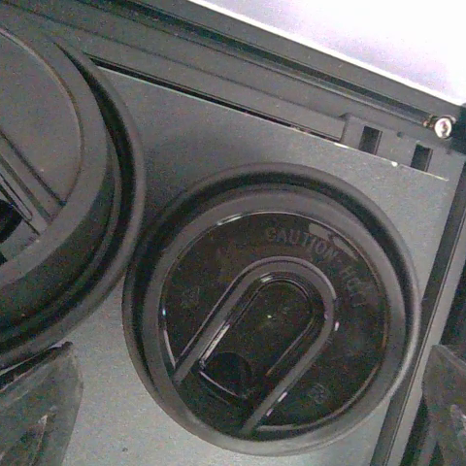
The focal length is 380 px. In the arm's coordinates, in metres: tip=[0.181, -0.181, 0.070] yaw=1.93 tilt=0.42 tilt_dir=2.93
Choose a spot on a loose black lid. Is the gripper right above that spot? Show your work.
Loose black lid: at (270, 345)
Where the gripper would land: (244, 351)
Offset right in the image ≈ 0.007 m
Offset up in the image ≈ 0.002 m
Image right, in the arm's axes = (cos(yaw), sin(yaw)) = (cos(1.93), sin(1.93)) = (-0.352, 0.936)
Image up, in the arm's axes = (-sin(yaw), cos(yaw)) = (-0.936, -0.352)
Move = offset right · image right + offset up · image up = 0.007 · (-0.352, 0.936) + 0.002 · (-0.936, -0.352) = (-0.004, 0.006) m
New position = tip + move = (0.181, -0.181) + (-0.004, 0.006) = (0.177, -0.175) m
Distance to move = √((-0.004)² + 0.006²) = 0.007 m
Lined up (within 0.02 m)? 0.007 < 0.02, so yes
